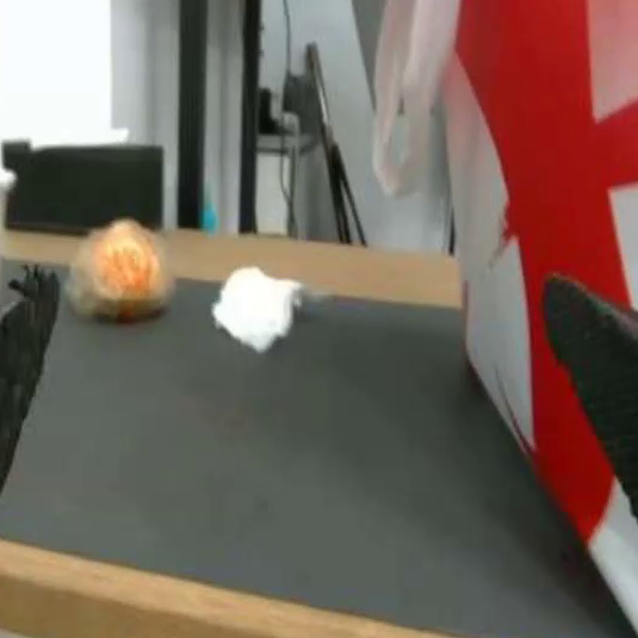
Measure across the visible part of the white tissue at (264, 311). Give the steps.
Physical span ≈ 6.8 cm
Edge pixels: (219, 296), (291, 321)
Span in pixels = sqrt((291 - 219)^2 + (321 - 296)^2) = 76 px
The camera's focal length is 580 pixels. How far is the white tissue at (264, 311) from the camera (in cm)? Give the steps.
Depth = focal length * physical span / span in pixels = 580 * 6.8 / 76 = 51.9 cm
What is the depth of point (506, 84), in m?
0.248
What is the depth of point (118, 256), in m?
0.487
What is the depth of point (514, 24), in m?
0.238
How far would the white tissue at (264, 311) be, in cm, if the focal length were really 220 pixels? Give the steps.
Depth = focal length * physical span / span in pixels = 220 * 6.8 / 76 = 19.7 cm
